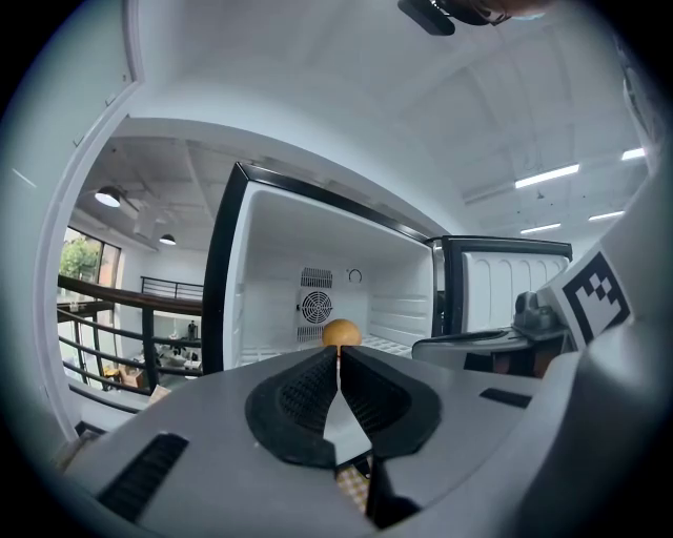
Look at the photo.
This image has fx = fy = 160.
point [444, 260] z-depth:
31 centimeters
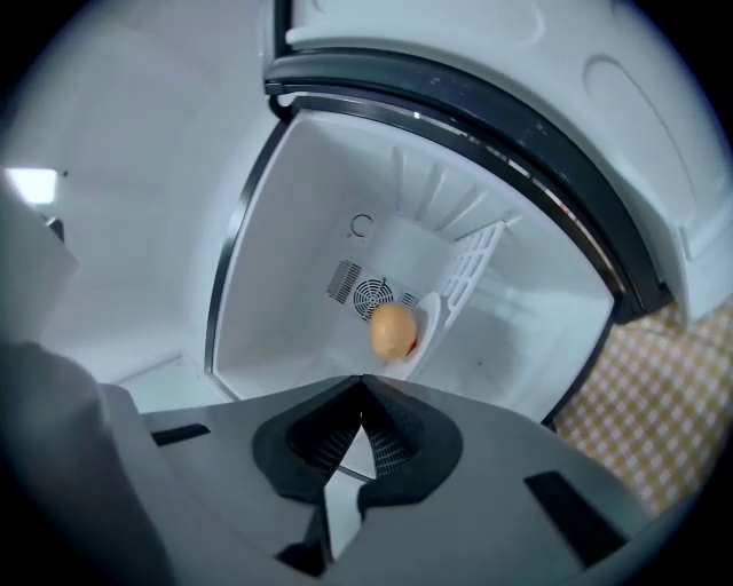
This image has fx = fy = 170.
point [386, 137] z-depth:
13 centimeters
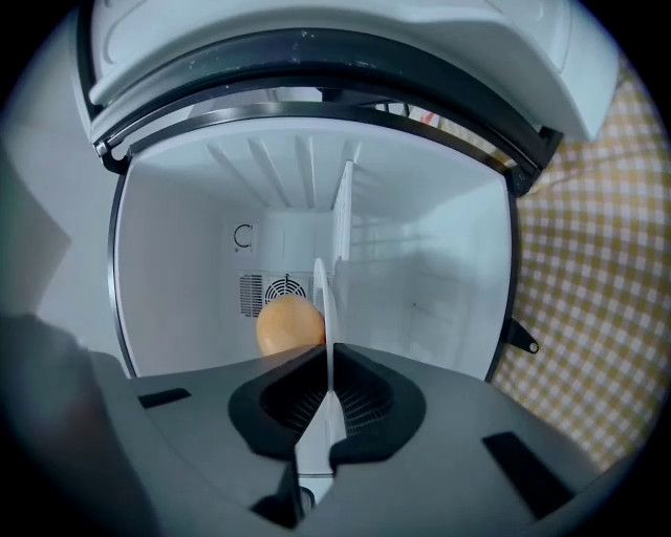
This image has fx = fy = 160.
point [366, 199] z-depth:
23 centimeters
